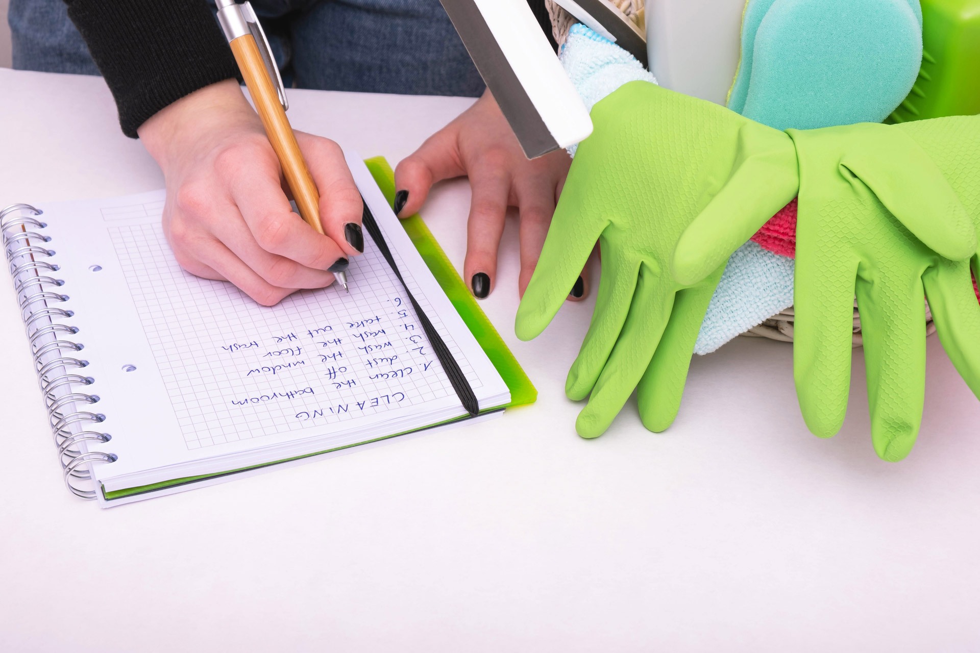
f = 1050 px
the graph paper page near <254, 350> real width: 14cm
the light blue microfiber cloth near <598, 67> camera depth: 43cm
camera depth of the graph paper page near <254, 350>: 45cm
